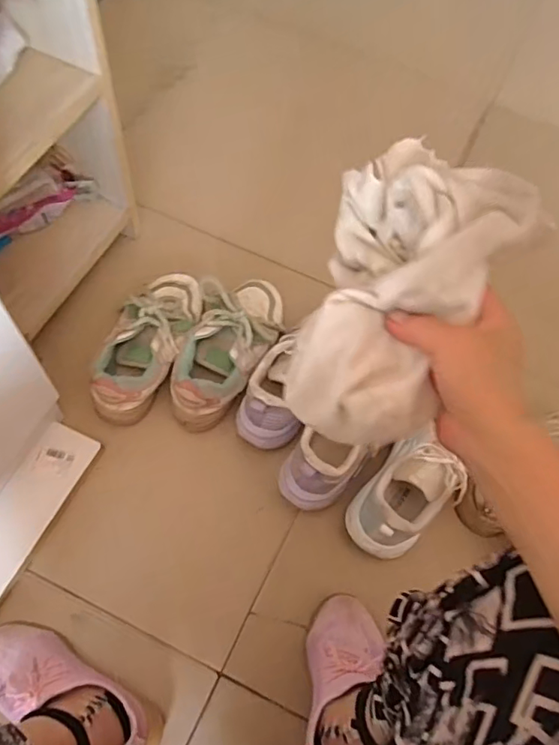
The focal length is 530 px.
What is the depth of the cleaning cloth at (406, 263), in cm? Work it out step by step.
Edges: (493, 168), (332, 441)
True span parallel to the image plane ≈ 20.8 cm
Apparent span = √((493 - 332)² + (441 - 168)²) = 317 px
Distance from the camera = focal length × true span / apparent span = 530 × 20.8 / 317 = 34.8 cm
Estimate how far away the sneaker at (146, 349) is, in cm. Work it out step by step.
Edges: (185, 274), (104, 419)
True span parallel to the image plane ≈ 23.8 cm
Apparent span = √((185 - 104)² + (419 - 274)²) = 166 px
Distance from the camera = focal length × true span / apparent span = 530 × 23.8 / 166 = 76.0 cm
